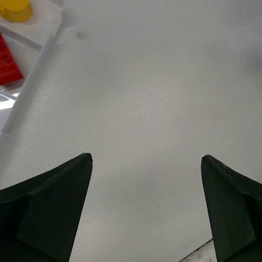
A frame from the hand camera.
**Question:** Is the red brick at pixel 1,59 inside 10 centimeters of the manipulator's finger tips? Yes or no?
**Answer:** no

